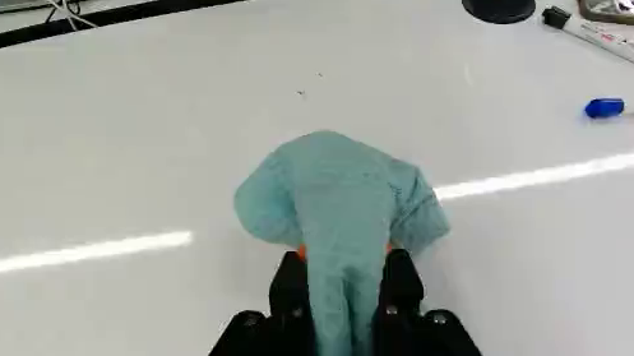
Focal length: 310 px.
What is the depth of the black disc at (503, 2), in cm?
37.8
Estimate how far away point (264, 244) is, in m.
0.25
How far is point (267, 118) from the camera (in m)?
0.31
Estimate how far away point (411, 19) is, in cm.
37.5
